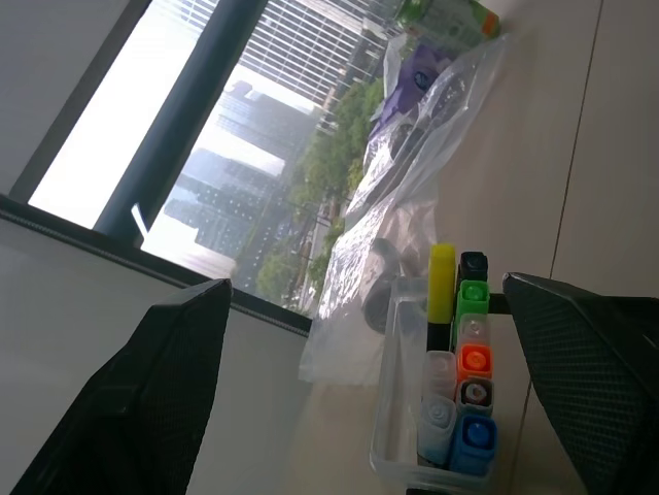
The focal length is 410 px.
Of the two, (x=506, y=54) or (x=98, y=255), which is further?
(x=98, y=255)

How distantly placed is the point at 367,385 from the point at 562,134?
0.777 feet

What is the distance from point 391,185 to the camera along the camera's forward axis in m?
0.402

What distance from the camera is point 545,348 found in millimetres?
85

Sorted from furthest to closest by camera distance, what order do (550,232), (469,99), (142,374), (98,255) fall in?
(98,255) > (469,99) > (550,232) > (142,374)

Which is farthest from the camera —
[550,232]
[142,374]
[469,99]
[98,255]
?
[98,255]

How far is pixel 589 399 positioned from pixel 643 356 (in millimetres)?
12

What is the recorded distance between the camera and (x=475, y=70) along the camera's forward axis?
364mm

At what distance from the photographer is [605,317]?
6.9 centimetres

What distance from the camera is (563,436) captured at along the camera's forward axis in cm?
7.9

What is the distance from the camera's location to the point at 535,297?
0.089m

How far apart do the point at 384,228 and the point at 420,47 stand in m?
0.239

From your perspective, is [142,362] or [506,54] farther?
[506,54]

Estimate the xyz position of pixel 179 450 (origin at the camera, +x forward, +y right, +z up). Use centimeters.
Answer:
(7.1, -2.6, -3.5)

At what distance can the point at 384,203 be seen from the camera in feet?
1.268

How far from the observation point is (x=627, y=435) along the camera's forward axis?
61 millimetres

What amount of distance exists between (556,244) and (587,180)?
0.119 feet

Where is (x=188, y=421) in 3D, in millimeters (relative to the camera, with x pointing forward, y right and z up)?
(74, -26, -31)

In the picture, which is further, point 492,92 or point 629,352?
point 492,92

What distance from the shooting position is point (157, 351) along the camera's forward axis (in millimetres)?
64

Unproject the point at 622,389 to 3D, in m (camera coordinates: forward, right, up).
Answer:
(0.061, 0.045, -0.021)

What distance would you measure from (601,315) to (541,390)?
0.087ft

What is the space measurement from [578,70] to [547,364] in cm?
24.8
